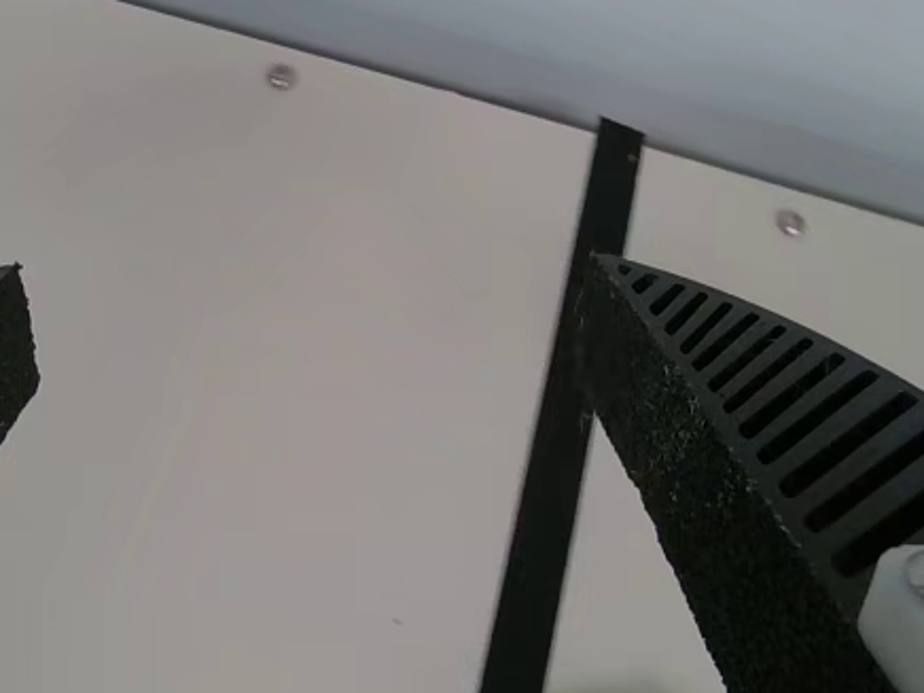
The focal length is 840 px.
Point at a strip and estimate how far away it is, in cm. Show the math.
Position in the image: (549, 467)
Edges: (529, 460), (583, 470)
Size in pixels = √((583 − 529)² + (470 − 460)²) = 55 px
Physical size ≈ 2.3 cm
Depth = focal length × physical size / size in pixels = 840 × 2.3 / 55 = 35.1 cm
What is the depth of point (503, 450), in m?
0.35
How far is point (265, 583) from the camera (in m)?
0.32
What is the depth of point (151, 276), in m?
0.37
